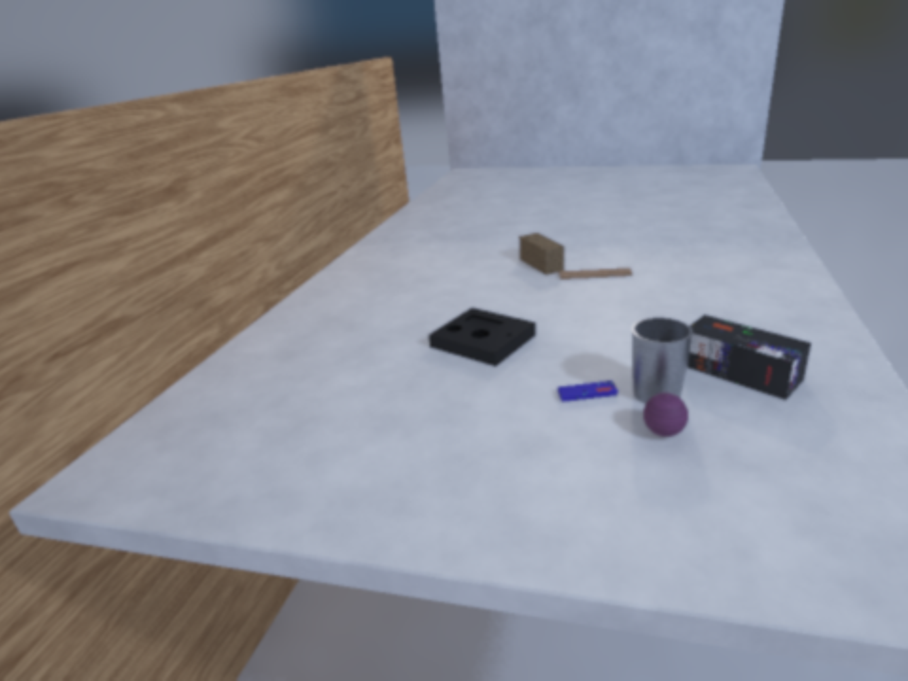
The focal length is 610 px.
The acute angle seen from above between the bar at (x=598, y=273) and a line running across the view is 4°.
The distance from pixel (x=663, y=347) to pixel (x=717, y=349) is 101 mm.
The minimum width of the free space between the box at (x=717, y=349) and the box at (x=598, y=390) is 92 mm.
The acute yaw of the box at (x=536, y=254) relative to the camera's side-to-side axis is 67°.
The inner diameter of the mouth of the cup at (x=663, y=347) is 55 mm.
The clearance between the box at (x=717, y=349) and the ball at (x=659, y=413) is 104 mm.
